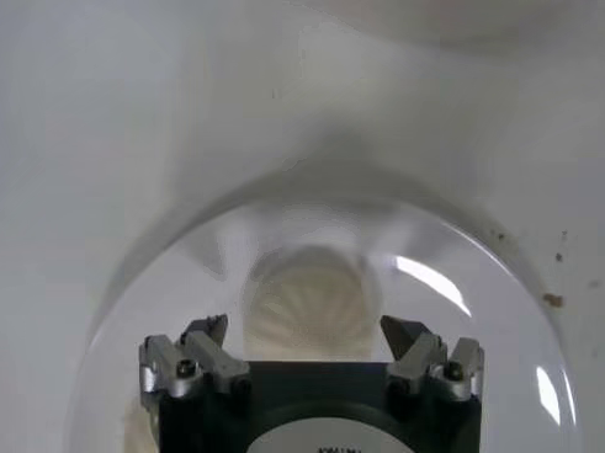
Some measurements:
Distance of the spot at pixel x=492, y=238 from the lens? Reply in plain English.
The depth of the spot at pixel x=492, y=238 is 0.285 m.
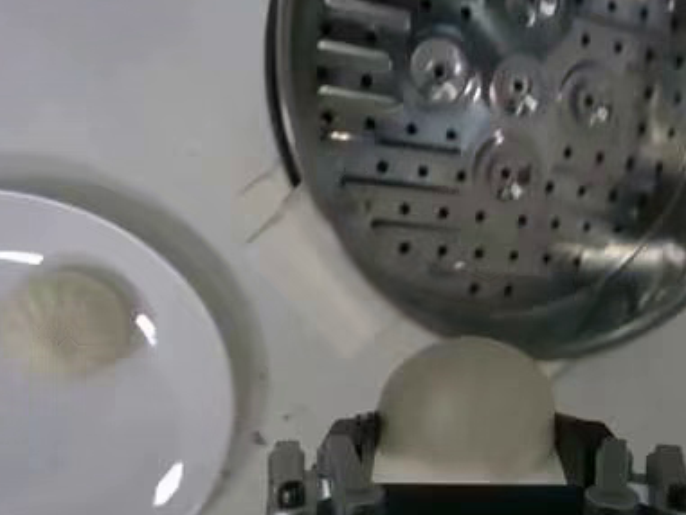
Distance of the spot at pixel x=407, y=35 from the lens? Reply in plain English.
The depth of the spot at pixel x=407, y=35 is 0.335 m.
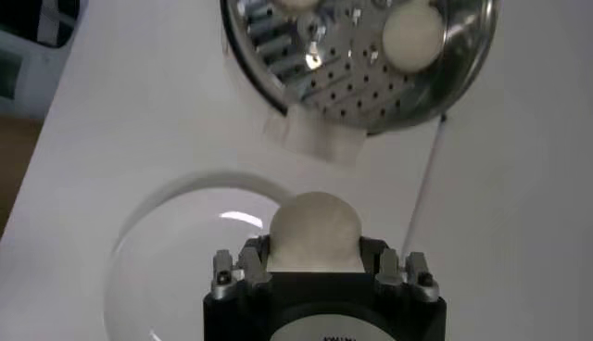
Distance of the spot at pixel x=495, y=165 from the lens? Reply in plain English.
The depth of the spot at pixel x=495, y=165 is 0.614 m.
